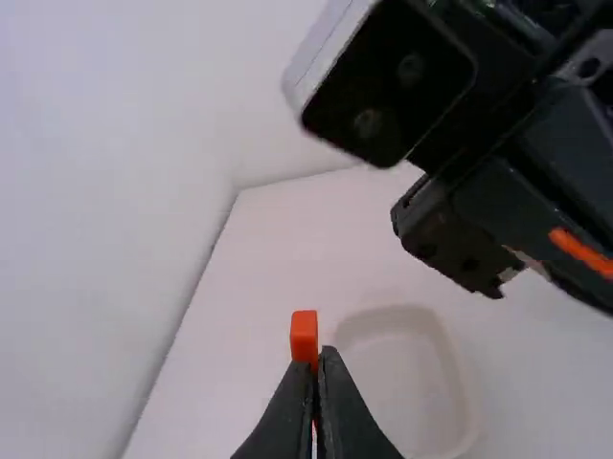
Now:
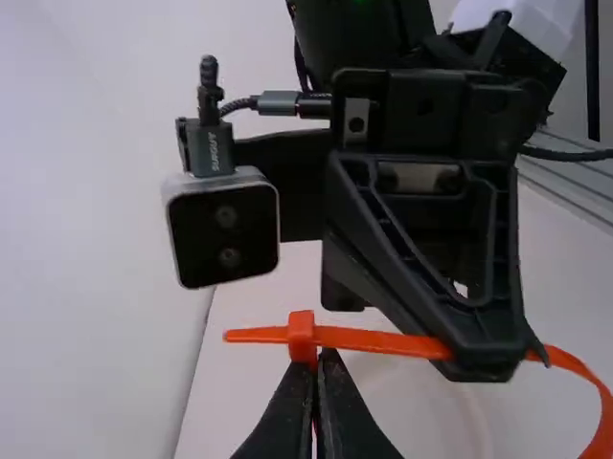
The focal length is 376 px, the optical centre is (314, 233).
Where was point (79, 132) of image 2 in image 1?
[125, 31]
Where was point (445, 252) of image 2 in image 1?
moved
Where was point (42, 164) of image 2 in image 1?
[85, 57]
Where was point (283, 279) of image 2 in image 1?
[303, 226]
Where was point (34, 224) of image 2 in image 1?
[71, 117]
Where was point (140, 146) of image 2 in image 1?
[182, 61]
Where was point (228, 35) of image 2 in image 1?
out of view
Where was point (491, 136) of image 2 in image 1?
moved
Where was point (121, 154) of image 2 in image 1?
[162, 65]
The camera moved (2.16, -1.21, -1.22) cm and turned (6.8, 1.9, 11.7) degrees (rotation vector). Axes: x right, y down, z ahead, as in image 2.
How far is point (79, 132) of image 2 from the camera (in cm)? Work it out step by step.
In image 1: (125, 31)
Lens distortion: small
Corrected for the turn = (125, 31) rotated by (-6.8, -1.9, -11.7) degrees = (87, 123)
Shift in y = 123 - 132 = -9 px, too small to triangulate
Estimated depth: about 66.2 cm
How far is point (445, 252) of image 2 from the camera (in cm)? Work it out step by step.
In image 1: it moved, so can't triangulate
Estimated depth: about 13.0 cm
